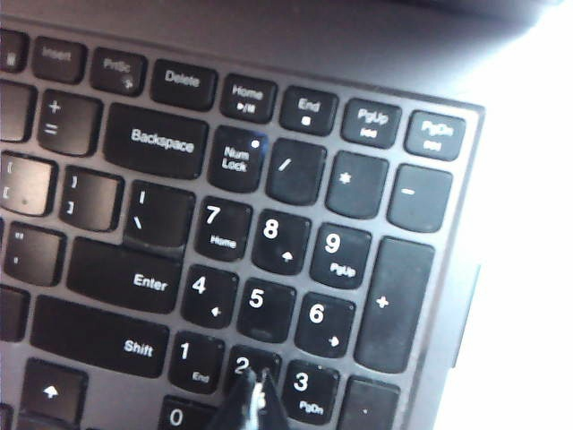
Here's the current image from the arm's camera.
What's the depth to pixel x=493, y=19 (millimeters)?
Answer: roughly 96 mm
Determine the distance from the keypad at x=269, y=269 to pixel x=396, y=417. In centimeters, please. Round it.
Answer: roughly 5 cm
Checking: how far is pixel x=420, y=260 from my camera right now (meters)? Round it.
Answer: roughly 0.10 m
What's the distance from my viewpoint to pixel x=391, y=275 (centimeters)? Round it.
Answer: roughly 10 cm
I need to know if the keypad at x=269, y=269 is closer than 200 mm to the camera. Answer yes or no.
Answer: yes
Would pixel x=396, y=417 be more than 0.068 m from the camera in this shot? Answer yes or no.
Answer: yes
